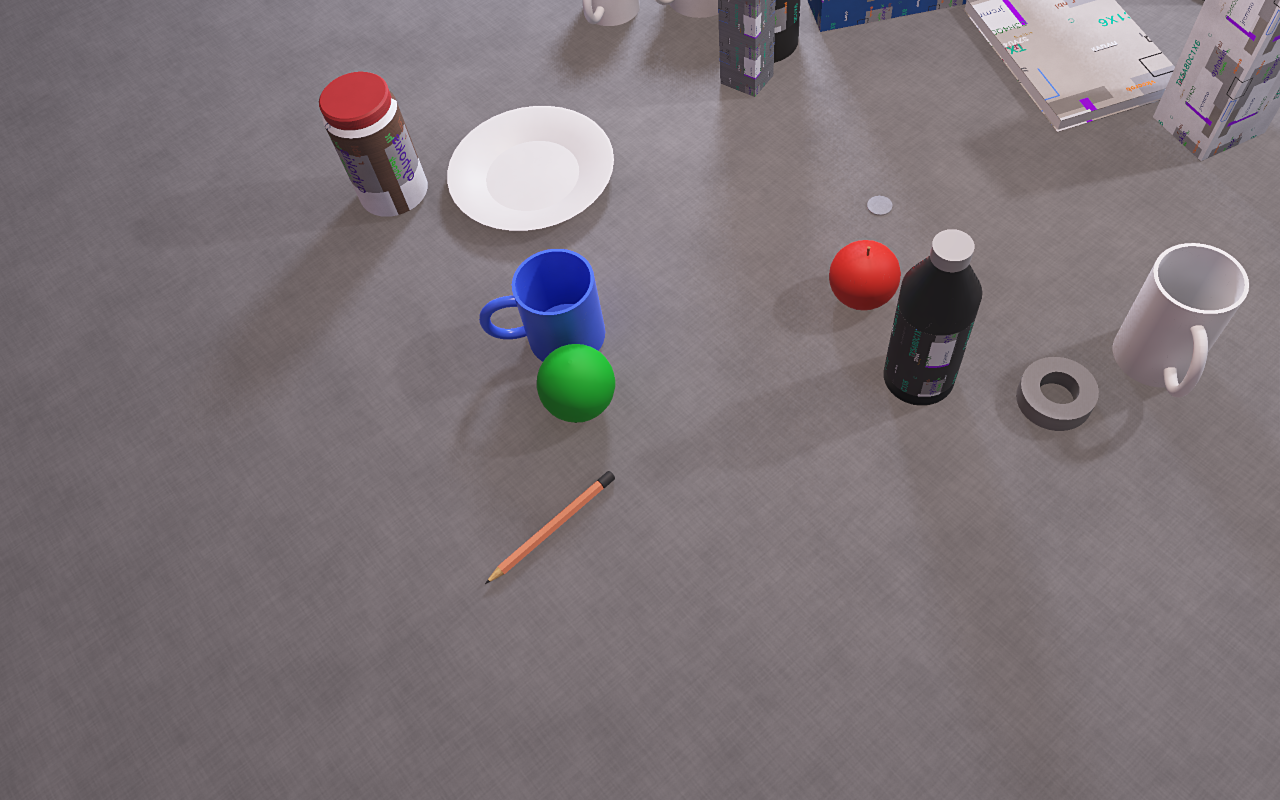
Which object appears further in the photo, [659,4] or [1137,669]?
[659,4]

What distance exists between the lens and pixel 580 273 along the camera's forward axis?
926mm

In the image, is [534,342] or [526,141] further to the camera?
[526,141]

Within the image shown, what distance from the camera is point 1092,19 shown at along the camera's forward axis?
109.3cm

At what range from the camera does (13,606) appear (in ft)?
2.853

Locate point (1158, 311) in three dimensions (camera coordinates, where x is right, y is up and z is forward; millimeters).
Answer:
(410, 70, 814)

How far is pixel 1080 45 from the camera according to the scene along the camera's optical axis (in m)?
1.075

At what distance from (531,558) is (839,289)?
14.16 inches

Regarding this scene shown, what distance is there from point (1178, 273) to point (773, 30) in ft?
1.527

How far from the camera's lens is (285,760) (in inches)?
30.78

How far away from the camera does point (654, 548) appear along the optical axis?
0.844 meters

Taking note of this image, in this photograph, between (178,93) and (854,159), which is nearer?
(854,159)

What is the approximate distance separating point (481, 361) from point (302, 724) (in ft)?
1.142

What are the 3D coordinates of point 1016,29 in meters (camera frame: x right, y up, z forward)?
(0.401, 0.395, 1.096)

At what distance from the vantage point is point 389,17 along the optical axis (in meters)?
1.226

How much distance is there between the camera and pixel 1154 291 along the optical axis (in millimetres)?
810

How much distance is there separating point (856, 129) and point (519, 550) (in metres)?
0.562
